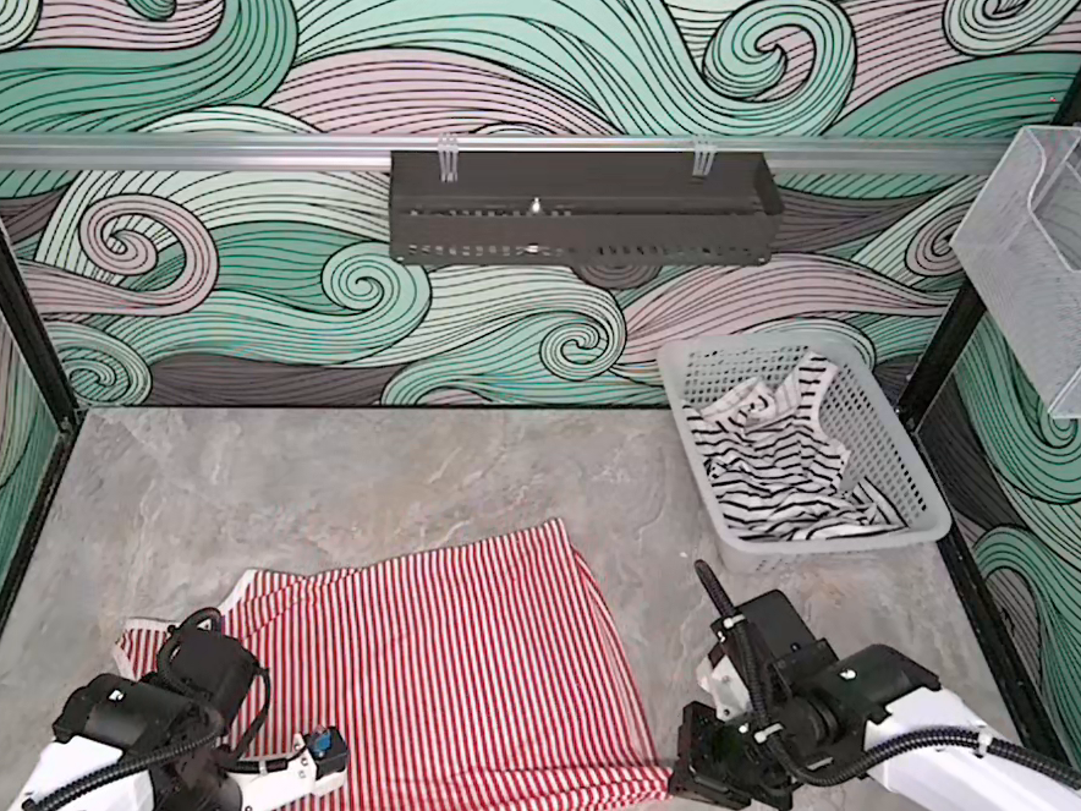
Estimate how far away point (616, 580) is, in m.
1.059
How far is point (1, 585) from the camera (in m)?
1.108
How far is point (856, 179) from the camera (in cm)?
101.1
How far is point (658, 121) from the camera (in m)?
0.964
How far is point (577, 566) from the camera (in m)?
1.064
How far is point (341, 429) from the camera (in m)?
1.215
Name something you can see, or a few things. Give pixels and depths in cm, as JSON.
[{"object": "black white striped tank top", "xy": [777, 470], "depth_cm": 113.3}]
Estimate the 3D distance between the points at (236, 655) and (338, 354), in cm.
61.7
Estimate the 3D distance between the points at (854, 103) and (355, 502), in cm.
72.1
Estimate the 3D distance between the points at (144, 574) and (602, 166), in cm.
70.2
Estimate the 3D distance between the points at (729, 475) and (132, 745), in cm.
81.0
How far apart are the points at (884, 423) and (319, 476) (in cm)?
71.0
